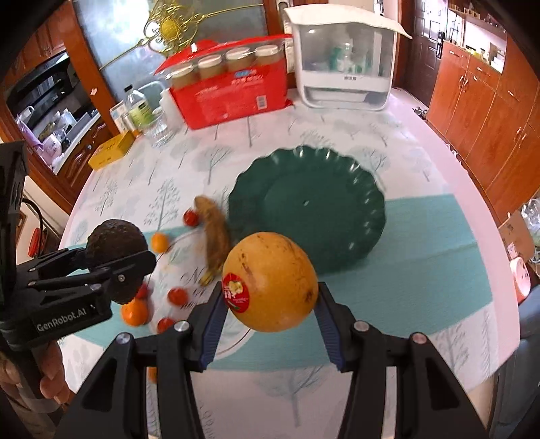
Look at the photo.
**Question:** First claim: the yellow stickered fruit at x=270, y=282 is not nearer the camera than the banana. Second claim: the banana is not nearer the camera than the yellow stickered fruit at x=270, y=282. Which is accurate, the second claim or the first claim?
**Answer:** the second claim

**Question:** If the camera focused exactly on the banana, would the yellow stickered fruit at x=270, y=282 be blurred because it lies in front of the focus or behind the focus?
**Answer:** in front of the focus

